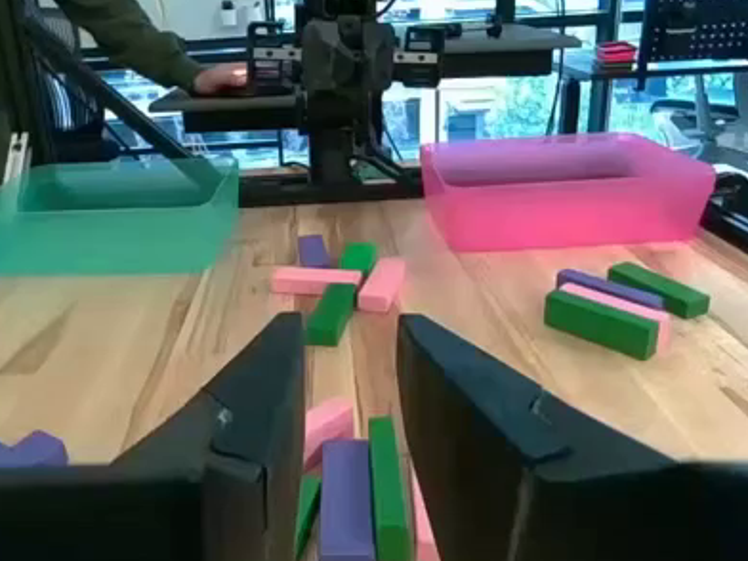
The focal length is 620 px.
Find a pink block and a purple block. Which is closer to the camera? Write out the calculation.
Pink block: at (378, 294), depth ≈ 49.6 cm
Purple block: at (350, 485), depth ≈ 30.2 cm
Compare the depths: 30.2 < 49.6
Closer to the camera: purple block
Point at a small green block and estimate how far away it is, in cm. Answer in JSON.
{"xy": [392, 519], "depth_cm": 26.9}
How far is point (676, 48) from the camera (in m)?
2.148
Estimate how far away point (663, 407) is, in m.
0.365
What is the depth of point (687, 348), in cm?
42.1
